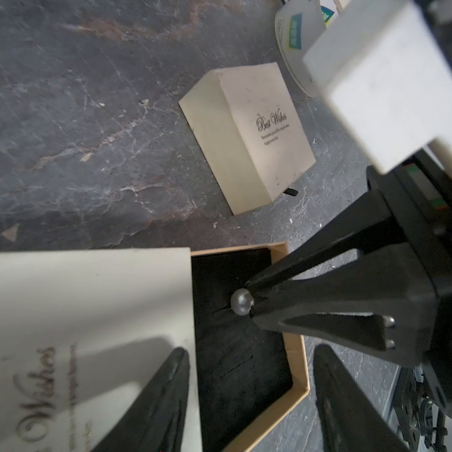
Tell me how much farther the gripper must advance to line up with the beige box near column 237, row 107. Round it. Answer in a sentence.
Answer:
The approach depth from the fingertips to the beige box near column 237, row 107 is about 10 centimeters.
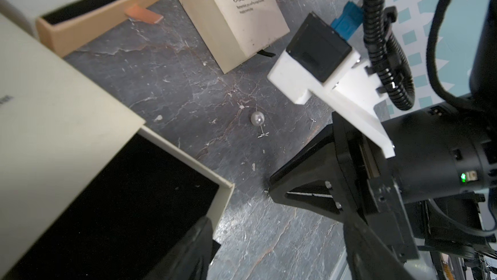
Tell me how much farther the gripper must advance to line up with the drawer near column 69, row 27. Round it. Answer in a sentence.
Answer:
The approach depth from the fingertips to the drawer near column 69, row 27 is about 3 centimeters.
